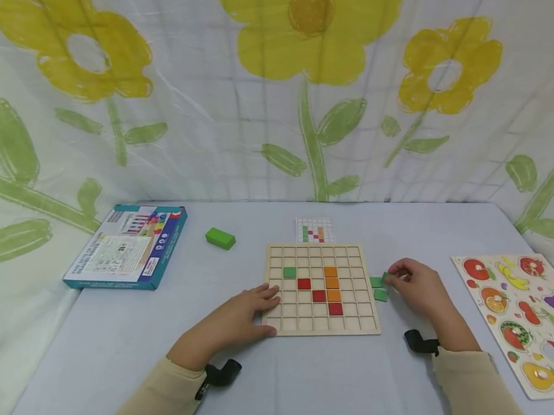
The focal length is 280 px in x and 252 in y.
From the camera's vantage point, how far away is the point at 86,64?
0.48m

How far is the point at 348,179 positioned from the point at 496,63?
36.1 centimetres

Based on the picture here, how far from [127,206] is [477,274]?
820 mm

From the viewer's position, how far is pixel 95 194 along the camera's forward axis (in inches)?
25.08

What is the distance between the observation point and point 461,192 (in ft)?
2.37

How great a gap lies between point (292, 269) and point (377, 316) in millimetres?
196

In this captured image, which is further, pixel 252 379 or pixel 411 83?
pixel 411 83

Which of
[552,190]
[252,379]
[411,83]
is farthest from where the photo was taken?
[552,190]

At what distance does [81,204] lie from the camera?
0.61 meters

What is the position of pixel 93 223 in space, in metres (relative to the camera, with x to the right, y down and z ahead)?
(-0.398, 0.039, 0.649)

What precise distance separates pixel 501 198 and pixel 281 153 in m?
0.61

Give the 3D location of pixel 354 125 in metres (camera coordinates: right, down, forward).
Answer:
(0.155, -0.183, 0.551)

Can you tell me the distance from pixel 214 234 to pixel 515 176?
2.445 ft

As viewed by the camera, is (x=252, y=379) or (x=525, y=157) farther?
(x=525, y=157)

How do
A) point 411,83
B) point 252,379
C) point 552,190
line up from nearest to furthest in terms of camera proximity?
point 252,379 → point 411,83 → point 552,190

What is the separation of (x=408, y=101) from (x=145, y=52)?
0.47 m

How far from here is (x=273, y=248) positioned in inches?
25.47

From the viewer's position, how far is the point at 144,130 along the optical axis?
23.00 inches

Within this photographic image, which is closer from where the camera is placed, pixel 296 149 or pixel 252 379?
pixel 252 379

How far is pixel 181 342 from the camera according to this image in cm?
42.2

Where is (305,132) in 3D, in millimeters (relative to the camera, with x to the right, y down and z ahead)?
(62, -178, 591)

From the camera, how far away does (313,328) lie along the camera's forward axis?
51.3cm

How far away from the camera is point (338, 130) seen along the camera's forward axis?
1.877ft
